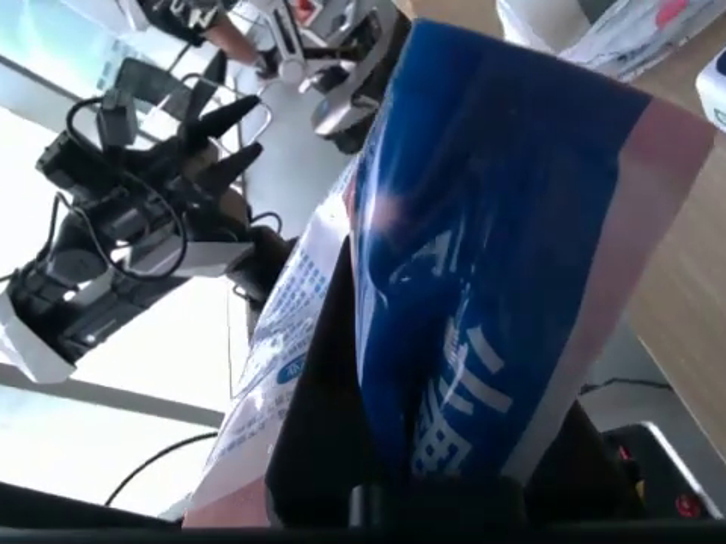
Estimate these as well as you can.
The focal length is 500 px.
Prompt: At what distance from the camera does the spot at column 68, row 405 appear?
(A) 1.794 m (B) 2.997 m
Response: (A)

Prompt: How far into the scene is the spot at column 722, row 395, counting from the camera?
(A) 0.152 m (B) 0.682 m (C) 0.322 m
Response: (C)

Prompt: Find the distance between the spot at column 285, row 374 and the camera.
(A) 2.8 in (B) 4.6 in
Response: (B)

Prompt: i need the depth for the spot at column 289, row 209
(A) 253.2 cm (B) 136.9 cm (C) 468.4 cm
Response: (A)

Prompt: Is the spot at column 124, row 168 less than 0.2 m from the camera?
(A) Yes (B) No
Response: (B)

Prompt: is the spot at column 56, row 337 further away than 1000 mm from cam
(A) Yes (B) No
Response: (B)

